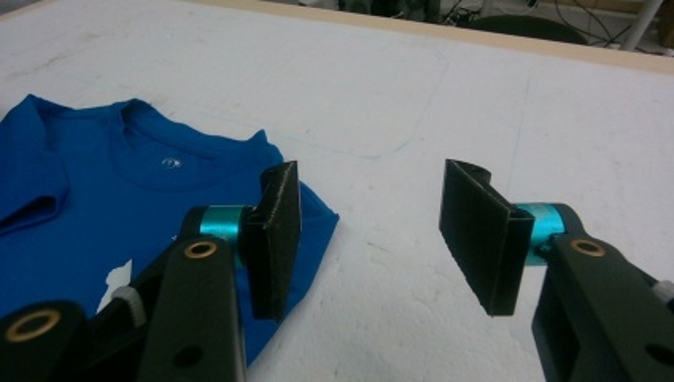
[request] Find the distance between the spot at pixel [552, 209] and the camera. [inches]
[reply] 3.3 inches
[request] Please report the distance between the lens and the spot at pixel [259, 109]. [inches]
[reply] 11.6 inches
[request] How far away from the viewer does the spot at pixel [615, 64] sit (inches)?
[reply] 12.2 inches
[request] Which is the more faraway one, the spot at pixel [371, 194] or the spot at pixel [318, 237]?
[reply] the spot at pixel [371, 194]
